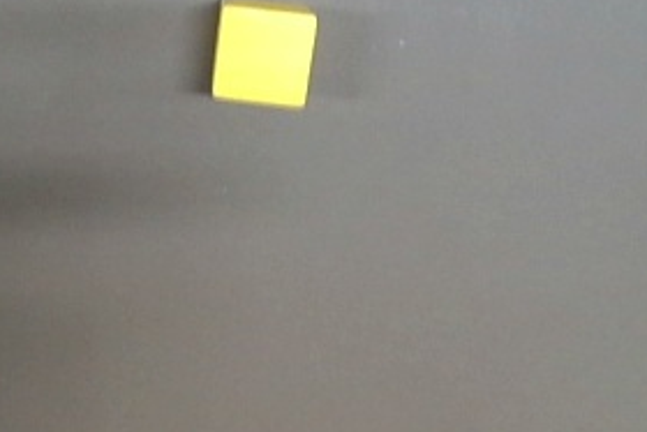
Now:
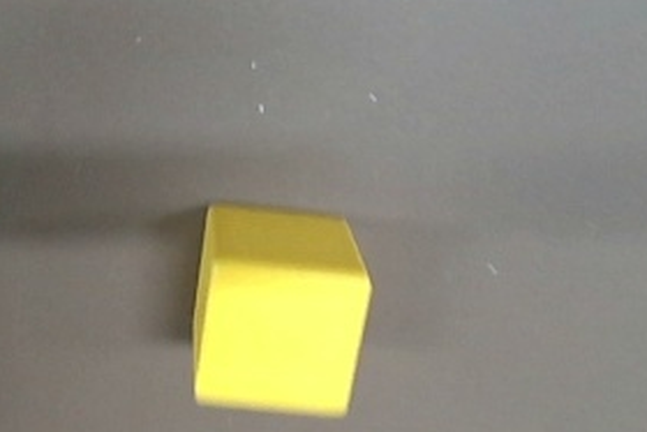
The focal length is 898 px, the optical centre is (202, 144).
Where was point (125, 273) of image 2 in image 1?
[171, 44]
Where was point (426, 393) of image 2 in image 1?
[364, 130]
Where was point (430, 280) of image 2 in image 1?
[363, 50]
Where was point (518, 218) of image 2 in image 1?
[417, 8]
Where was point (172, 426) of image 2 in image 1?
[199, 152]
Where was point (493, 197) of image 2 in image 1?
out of view
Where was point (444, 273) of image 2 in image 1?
[372, 45]
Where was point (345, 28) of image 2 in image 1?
out of view
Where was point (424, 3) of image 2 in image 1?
out of view
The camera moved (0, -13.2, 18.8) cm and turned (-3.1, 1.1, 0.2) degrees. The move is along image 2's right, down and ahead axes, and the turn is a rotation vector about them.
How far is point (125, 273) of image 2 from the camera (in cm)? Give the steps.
Same point in image 1: (171, 44)
Lens distortion: small
Corrected for the turn = (171, 44) rotated by (3.1, -1.1, -0.2) degrees = (153, -6)
Parallax in y = -6 - 273 = -279 px
Pixels from centre = -6 - 144 = -150 px
Depth = (focal length * move down - pixels from centre * move ahead) / parallax = (898 * (-13.2) - (-150) * 18.8) / (-279) = (-11853.6 - (-2820)) / (-279) = -9033.6 / (-279) = 32.4 cm
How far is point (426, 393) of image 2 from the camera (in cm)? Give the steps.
Same point in image 1: (364, 130)
Lens distortion: small
Corrected for the turn = (364, 130) rotated by (3.1, -1.1, -0.2) degrees = (346, 81)
Parallax in y = 81 - 393 = -312 px
Pixels from centre = 81 - 144 = -63 px
Depth = (focal length * move down - pixels from centre * move ahead) / parallax = (898 * (-13.2) - (-63) * 18.8) / (-312) = (-11853.6 - (-1184.4)) / (-312) = -10669.2 / (-312) = 34.2 cm
